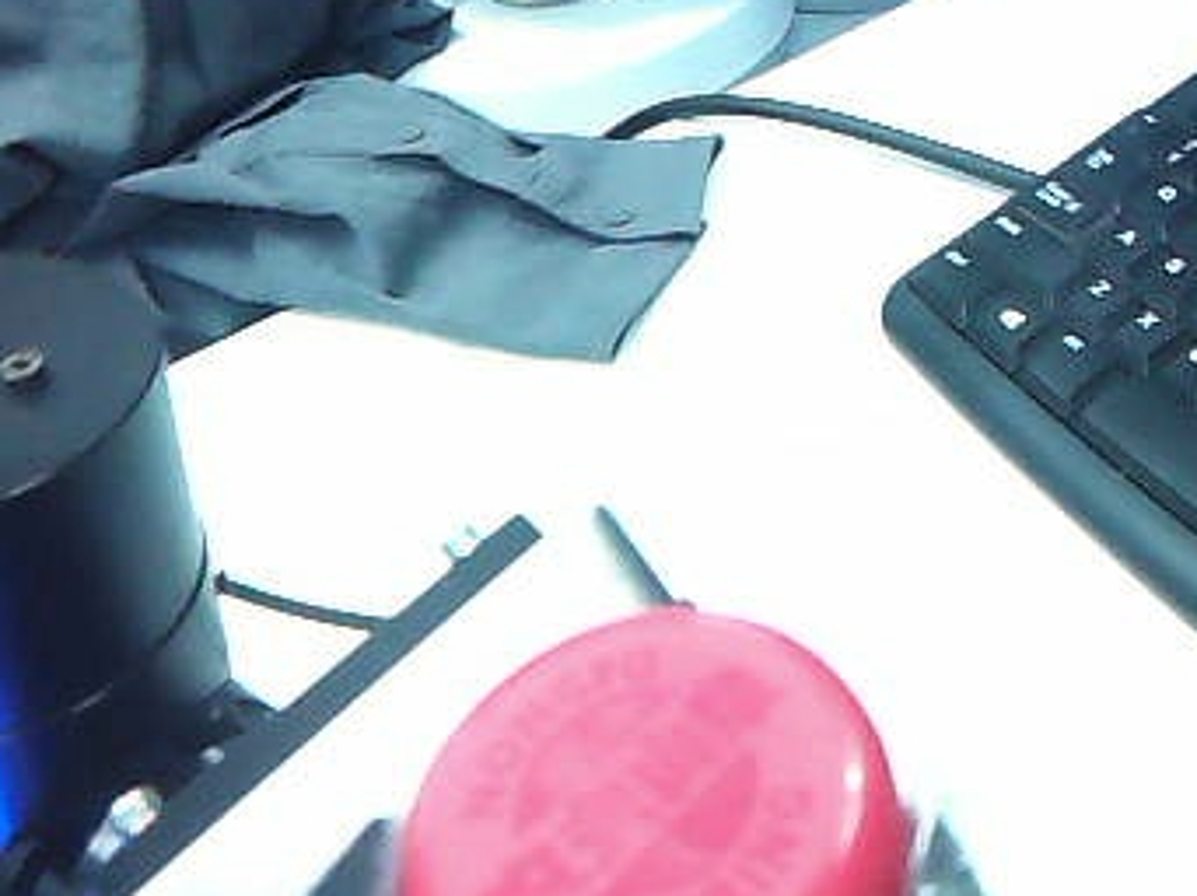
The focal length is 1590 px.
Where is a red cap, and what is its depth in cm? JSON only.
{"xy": [656, 845], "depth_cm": 9.1}
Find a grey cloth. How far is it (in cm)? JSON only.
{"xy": [127, 47], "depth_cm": 53.6}
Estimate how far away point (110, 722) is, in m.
0.24
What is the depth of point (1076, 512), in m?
0.40
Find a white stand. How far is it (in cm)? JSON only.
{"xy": [680, 29], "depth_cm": 65.4}
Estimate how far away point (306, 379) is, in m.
0.50
